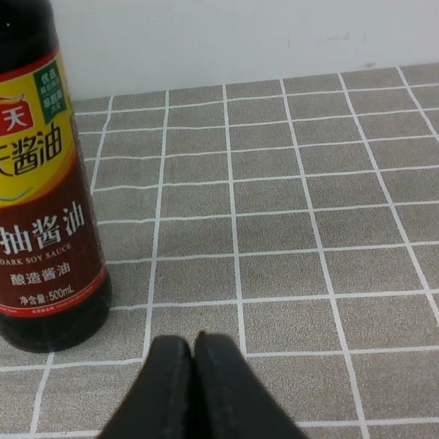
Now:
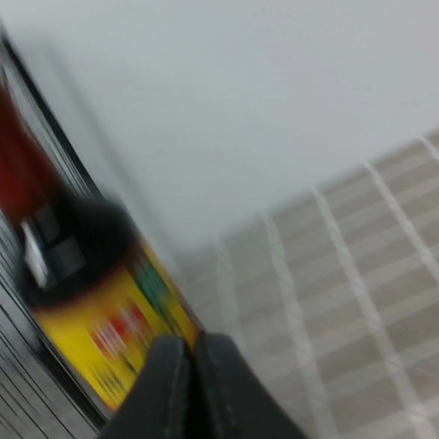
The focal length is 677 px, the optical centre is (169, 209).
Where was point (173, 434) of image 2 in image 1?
on the gripper
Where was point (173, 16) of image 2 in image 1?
out of view
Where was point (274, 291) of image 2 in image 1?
[151, 163]
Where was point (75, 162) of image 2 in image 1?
out of view
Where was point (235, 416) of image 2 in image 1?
on the gripper
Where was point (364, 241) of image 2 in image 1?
[251, 147]
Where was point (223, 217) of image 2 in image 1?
[125, 80]
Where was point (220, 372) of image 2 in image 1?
on the gripper
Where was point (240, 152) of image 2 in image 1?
[166, 21]
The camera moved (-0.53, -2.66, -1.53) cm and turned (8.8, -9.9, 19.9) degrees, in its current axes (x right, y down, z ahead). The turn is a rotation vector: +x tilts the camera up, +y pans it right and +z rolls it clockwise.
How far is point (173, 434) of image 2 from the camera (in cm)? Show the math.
In image 1: it moves with the camera, so can't triangulate
Depth by eye: about 8.3 cm
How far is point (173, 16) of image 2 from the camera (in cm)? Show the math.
In image 1: out of view, so can't triangulate
Depth by eye: about 53.0 cm
